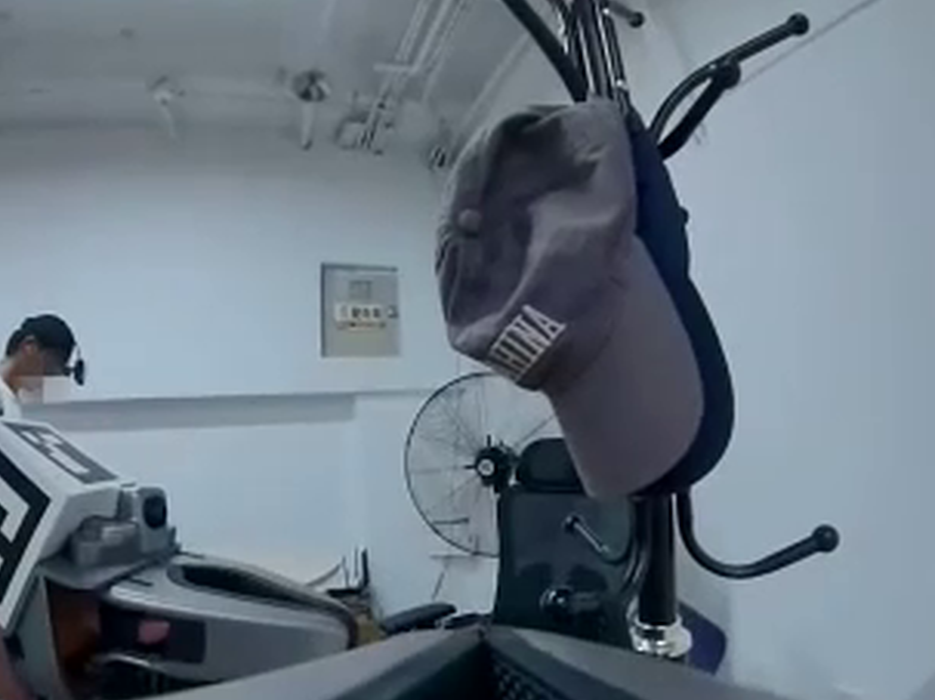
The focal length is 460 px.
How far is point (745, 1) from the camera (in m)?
1.054
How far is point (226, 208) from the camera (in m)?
2.401
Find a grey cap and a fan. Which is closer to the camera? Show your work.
Grey cap: at (556, 297), depth ~ 25.4 cm
Fan: at (473, 430), depth ~ 204.6 cm
Comparison: 25.4 < 204.6
Closer: grey cap
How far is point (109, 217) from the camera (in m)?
2.078
